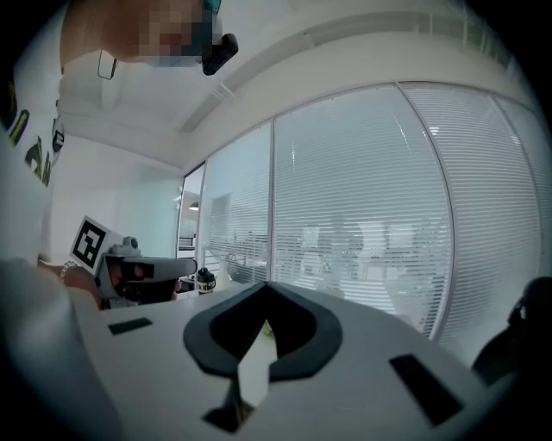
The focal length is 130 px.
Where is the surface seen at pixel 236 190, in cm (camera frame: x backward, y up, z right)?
(-122.5, 26.8, -36.6)

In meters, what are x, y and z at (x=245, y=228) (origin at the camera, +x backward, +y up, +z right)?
(-1.097, -0.089, -0.249)

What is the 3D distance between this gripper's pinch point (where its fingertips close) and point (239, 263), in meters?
1.08

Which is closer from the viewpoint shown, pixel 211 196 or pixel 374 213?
pixel 374 213

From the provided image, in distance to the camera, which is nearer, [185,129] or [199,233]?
[199,233]

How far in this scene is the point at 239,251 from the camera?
1.10 metres

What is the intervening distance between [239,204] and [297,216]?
58.9cm

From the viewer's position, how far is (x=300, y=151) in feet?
2.98

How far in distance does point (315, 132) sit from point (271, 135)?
0.42 metres

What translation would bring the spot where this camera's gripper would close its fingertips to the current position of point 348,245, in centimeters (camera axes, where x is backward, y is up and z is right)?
(-55.9, -9.7, 41.9)

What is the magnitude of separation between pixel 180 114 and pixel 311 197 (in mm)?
3010

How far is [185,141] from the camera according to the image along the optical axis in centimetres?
226.7

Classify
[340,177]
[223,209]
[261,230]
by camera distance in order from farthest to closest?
[223,209]
[261,230]
[340,177]

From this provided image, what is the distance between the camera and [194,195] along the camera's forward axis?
2.27 m

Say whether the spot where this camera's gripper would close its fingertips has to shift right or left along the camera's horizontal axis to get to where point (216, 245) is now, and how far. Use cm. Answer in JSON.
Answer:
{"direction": "left", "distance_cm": 61.1}

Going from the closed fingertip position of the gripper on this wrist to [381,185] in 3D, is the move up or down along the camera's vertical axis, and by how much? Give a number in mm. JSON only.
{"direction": "up", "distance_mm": 236}

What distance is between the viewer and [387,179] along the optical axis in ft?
1.90

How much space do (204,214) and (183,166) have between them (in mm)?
1601

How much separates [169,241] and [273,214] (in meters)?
2.16

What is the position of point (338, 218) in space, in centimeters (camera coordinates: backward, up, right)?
(-71.5, 0.0, 37.4)

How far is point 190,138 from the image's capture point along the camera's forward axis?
2.36 meters

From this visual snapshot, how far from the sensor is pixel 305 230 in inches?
32.08

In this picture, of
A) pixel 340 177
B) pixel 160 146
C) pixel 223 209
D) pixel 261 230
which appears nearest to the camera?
pixel 340 177

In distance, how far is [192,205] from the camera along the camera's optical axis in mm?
2289

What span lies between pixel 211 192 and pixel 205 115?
1981 mm

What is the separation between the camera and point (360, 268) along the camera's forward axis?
0.61 m
